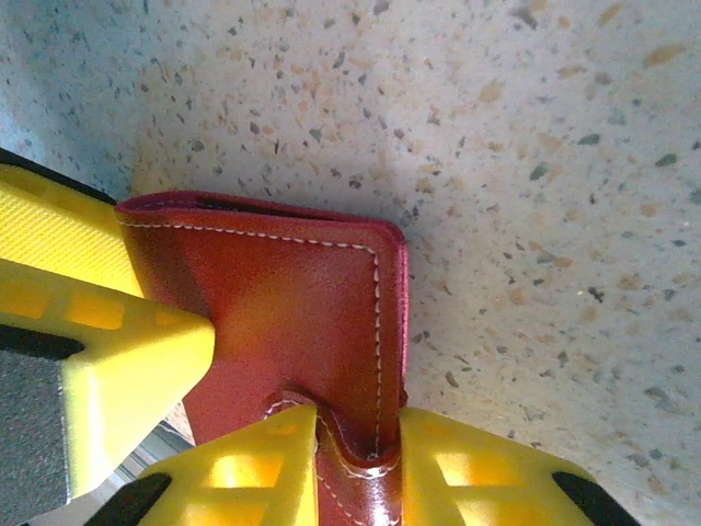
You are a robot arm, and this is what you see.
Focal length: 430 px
[request] What is the distance between the camera and the point at (x=53, y=363), in meters? Just the number.
[reply] 0.070
[request] How much distance lies between the point at (x=228, y=45) and the point at (x=474, y=53), point to point, in meters? Just the number.
[reply] 0.052
[request] Work out how much farther the point at (x=228, y=45) lies from the camera than the point at (x=474, y=53) does. Give it in meters. Just the number.
[reply] 0.024
[request] What depth does the camera see the point at (x=402, y=240) at, in meters? Just the number.
[reply] 0.074
